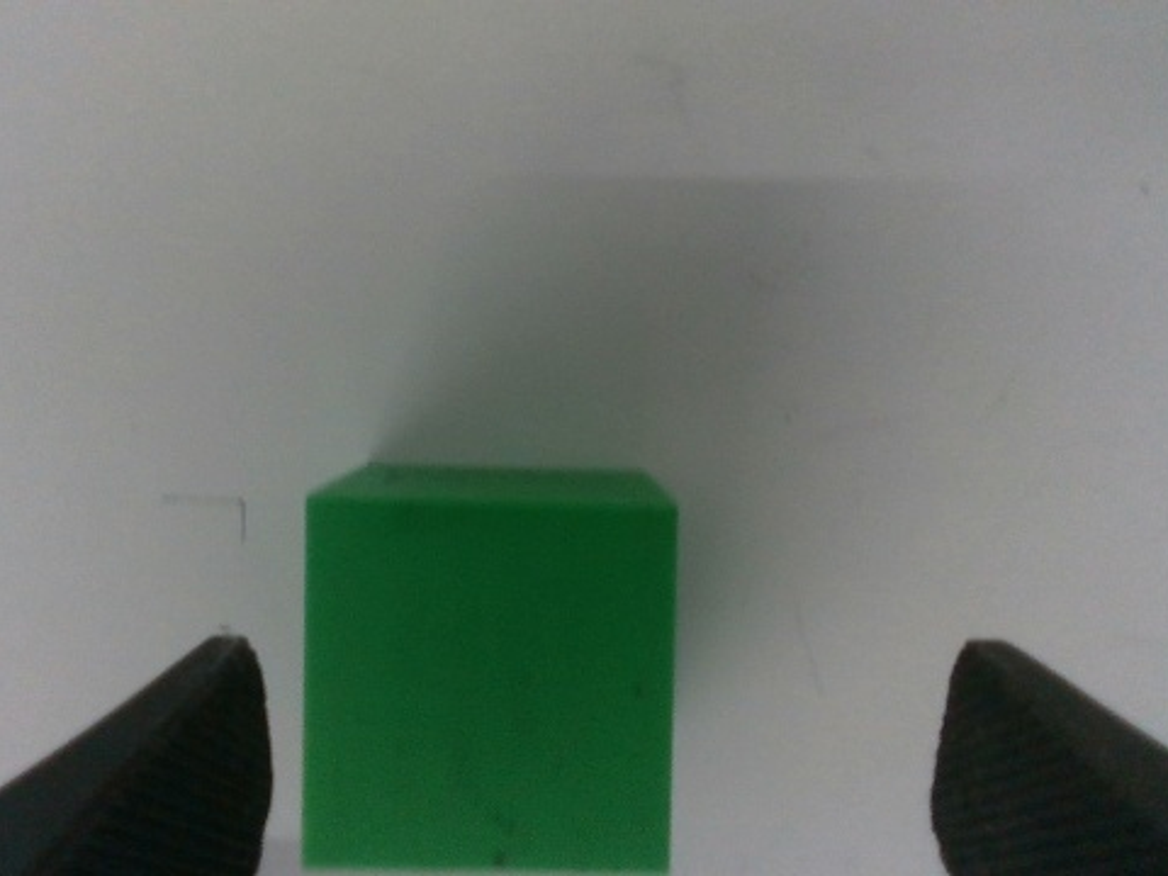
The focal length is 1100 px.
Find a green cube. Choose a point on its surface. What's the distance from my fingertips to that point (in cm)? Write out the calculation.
Where the fingertips would meet: at (602, 729), depth ≈ 11.9 cm
Green cube: at (487, 672), depth ≈ 14.7 cm
Forward = object depth - fingertip depth = 14.7 - 11.9 = 2.8 cm
Right of the fingertips ≈ -1.4 cm
Down from the fingertips ≈ 0.0 cm
Distance = √(forward² + right² + down²) = √(2.8² + (-1.4)² + 0.0²) = 3.1 cm
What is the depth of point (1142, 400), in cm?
19.3
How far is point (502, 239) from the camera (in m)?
0.187
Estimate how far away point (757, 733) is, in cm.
19.5
